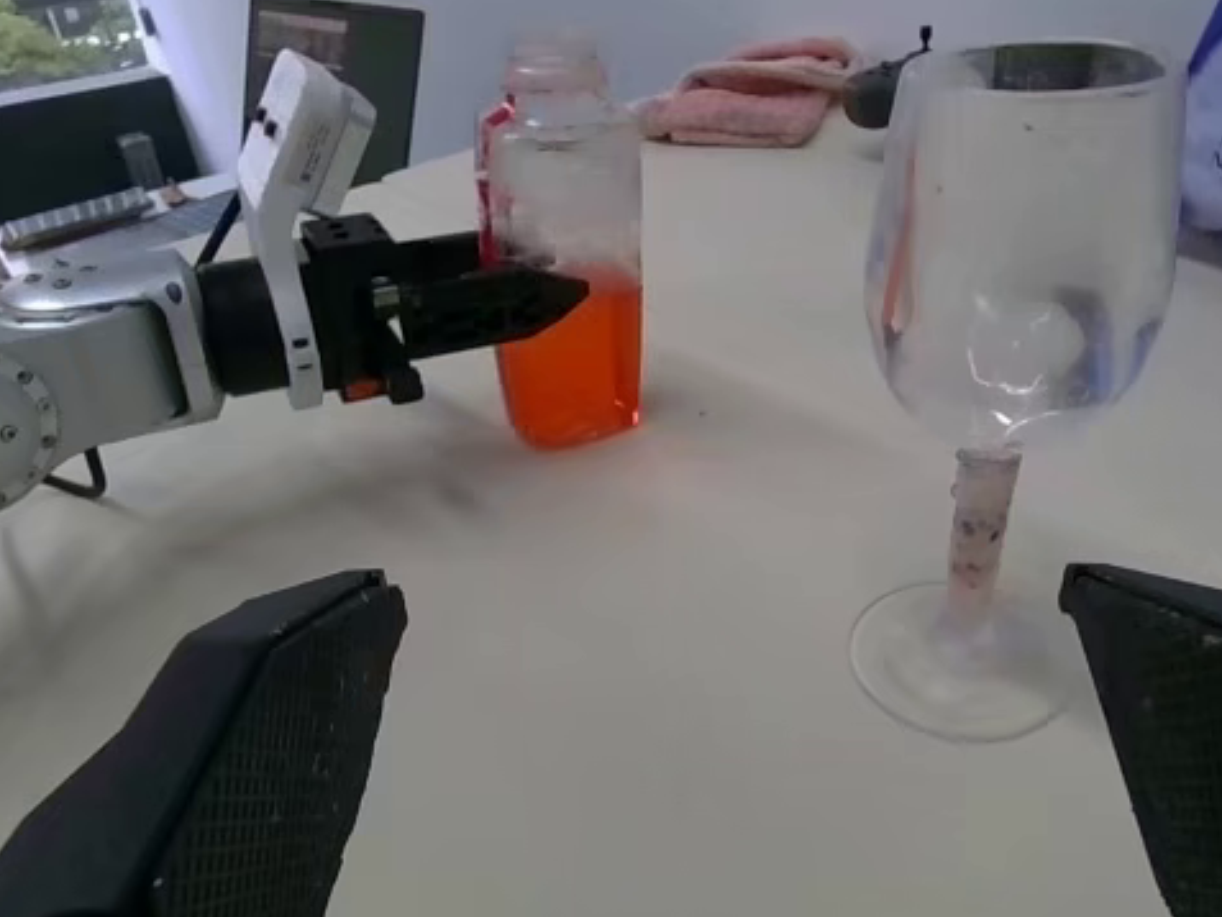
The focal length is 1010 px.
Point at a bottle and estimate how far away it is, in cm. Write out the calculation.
Position in the image: (562, 149)
Endpoints: (556, 34), (563, 446)
Apparent size = √((563 - 556)² + (446 - 34)²) = 412 px
Actual size ≈ 15.7 cm
Depth = focal length × actual size / apparent size = 1010 × 15.7 / 412 = 38.5 cm
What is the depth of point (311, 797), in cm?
8.1
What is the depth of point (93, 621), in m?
0.358
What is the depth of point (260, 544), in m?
0.389
